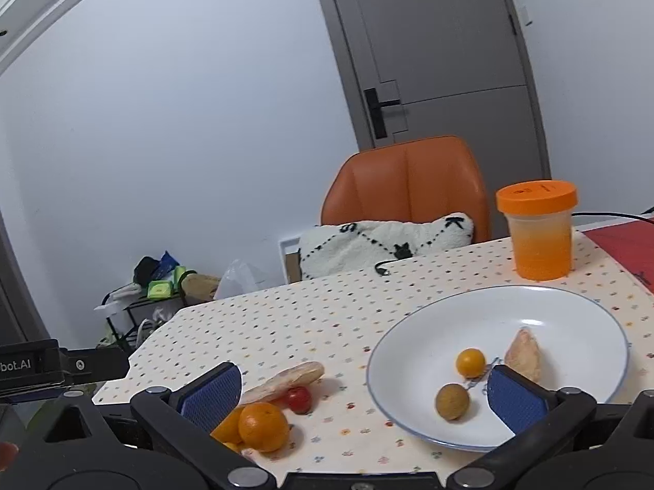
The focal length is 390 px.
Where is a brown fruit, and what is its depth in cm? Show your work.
Position in the image: (452, 400)
Endpoints: (439, 415), (466, 388)
Size in pixels = sqrt((466 - 439)**2 + (415 - 388)**2) = 38 px
Real size ~ 2.7 cm
Depth = focal length * real size / size in pixels = 390 * 2.7 / 38 = 27.7 cm
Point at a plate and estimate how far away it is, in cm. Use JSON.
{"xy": [579, 310], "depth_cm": 29.5}
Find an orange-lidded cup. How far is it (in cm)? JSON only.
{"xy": [540, 230], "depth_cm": 40.5}
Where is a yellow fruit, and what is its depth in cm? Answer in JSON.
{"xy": [470, 362], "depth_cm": 29.1}
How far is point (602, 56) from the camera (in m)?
0.898
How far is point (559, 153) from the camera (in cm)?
148.0
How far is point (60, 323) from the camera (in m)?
2.138
